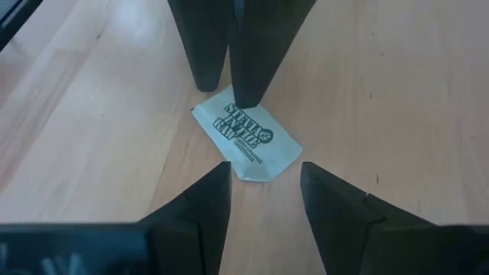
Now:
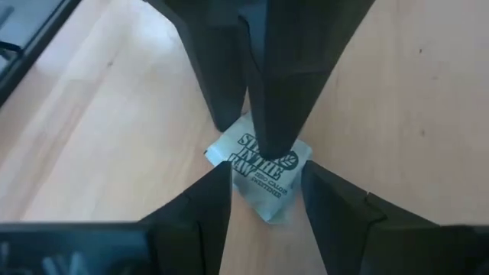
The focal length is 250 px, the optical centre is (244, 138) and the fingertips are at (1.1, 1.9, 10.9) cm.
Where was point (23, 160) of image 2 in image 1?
[9, 125]
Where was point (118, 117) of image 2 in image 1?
[106, 86]
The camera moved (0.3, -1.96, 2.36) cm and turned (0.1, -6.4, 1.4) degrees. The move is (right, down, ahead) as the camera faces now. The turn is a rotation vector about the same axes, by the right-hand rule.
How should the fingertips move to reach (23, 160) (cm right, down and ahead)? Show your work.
Same point in image 1: (9, 125)
Lens distortion: small
Without the rotation = (9, 125) rotated by (-0.1, 6.4, -1.4) degrees = (57, 131)
Shift in x = 57 − 23 = 34 px
Pixels from centre = 57 − 244 = -187 px
Depth = (focal length × move right − pixels from centre × move ahead) / shift = (250 × 0.3 − (-187) × 2.36) / 34 = (75 − (-441.32)) / 34 = 516.32 / 34 = 15.2 cm
Right of the camera ≈ -13.7 cm
Down from the camera ≈ 1.3 cm
Offset = (right, down, depth) − fingertips = (-13.7, 1.3, 15.2) − (1.1, 1.9, 10.9) = (-14.8, -0.6, 4.3) cm
Between the fingers? no
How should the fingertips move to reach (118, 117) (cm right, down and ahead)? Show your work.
Same point in image 1: (106, 86)
Lens distortion: small
Without the rotation = (106, 86) rotated by (-0.1, 6.4, -1.4) degrees = (139, 92)
Shift in y = 92 − 117 = -25 px
Pixels from centre = 92 − 138 = -46 px
Depth = (focal length × move down − pixels from centre × move ahead) / shift = (250 × (-1.96) − (-46) × 2.36) / (-25) = (-490 − (-108.56)) / (-25) = -381.44 / (-25) = 15.3 cm
Right of the camera = (x − centre x) × depth / focal length = (118 − 244) × 15.3 / 250 = -7.7 cm
Down from the camera = (y − centre y) × depth / focal length = (117 − 138) × 15.3 / 250 = -1.3 cm
Offset = (right, down, depth) − fingertips = (-7.7, -1.3, 15.3) − (1.1, 1.9, 10.9) = (-8.8, -3.2, 4.4) cm
Between the fingers? no
